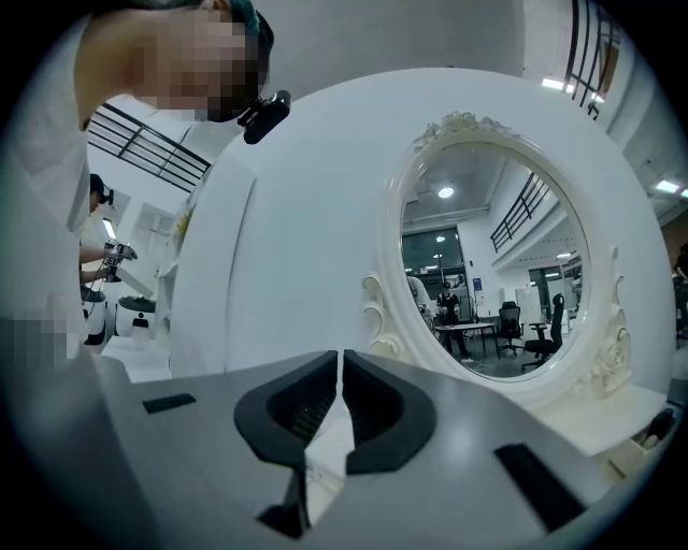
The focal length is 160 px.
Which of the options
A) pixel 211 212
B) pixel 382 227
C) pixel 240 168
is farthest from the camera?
pixel 240 168

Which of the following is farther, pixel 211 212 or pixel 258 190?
pixel 258 190

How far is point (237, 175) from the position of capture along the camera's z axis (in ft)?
2.39

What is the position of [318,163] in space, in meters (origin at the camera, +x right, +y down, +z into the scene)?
(-0.114, -0.443, 0.592)

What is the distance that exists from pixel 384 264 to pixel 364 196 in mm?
247

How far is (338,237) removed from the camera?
46.0cm

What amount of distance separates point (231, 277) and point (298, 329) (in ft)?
1.59

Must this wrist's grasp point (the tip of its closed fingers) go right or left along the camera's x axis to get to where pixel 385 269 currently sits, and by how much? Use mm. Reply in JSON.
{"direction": "right", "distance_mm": 84}

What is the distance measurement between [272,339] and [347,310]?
28.9cm

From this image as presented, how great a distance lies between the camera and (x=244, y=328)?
56.0cm

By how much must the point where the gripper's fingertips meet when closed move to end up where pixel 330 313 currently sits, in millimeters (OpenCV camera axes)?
(-35, 56, 311)

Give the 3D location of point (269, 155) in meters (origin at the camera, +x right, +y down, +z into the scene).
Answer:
(-0.500, -0.756, 0.866)

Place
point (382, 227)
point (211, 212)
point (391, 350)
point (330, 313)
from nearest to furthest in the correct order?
point (391, 350), point (382, 227), point (330, 313), point (211, 212)

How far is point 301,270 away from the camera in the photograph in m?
0.49

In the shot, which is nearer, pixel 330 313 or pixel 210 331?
pixel 330 313

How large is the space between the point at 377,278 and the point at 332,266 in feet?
0.54

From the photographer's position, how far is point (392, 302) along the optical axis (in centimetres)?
29.7

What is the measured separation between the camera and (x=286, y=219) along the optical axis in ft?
1.93

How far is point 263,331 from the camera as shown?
510mm

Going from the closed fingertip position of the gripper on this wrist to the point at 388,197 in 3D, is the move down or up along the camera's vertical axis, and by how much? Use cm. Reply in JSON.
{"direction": "up", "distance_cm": 23.1}

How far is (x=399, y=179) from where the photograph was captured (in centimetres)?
35.7

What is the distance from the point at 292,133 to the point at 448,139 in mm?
937

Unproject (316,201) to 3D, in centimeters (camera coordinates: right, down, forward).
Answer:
(-10.4, -24.5, 53.7)

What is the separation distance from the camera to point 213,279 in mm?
598

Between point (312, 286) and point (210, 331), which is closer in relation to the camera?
point (312, 286)

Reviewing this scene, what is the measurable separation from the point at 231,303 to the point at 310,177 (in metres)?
0.64

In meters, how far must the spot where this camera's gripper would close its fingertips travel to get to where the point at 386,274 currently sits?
0.23
